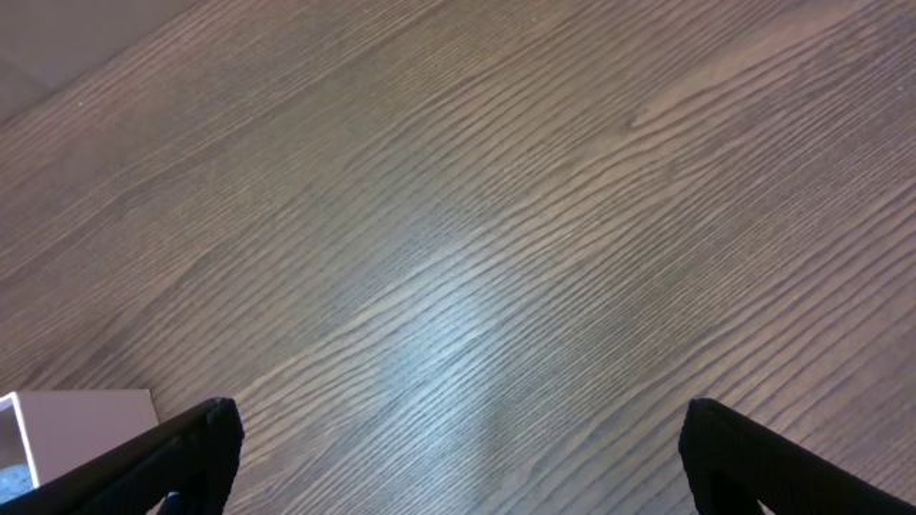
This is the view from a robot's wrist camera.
Need to know: does aligning with the box @ column 72, row 429 require a leftward move of the jaws? Return a boolean.
true
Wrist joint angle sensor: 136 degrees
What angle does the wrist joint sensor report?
The wrist joint sensor reports an angle of 136 degrees.
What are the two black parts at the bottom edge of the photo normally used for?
Grasping and holding objects
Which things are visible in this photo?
A wood-grained surface, part of a pale open box with something light blue inside, and two black gripper fingers are visible.
How much more forward travel do the fingers need to be level with the box @ column 72, row 429? Tell me briefly.
0.143 metres from the fingertips.
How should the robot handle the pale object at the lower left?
It should grip the object gently by its sides and keep it upright so that the contents do not spill.
